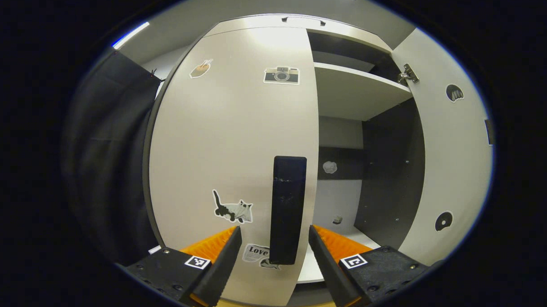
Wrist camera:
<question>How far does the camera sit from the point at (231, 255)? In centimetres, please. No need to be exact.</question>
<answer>I'd estimate 10 centimetres.</answer>
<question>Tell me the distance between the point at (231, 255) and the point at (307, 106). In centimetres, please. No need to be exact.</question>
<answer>That's roughly 21 centimetres.</answer>
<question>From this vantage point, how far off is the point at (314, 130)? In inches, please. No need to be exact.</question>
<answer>Estimated at 7 inches.</answer>
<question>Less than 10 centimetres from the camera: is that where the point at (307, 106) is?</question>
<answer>No.</answer>
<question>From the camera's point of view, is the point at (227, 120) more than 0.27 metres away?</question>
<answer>No.</answer>
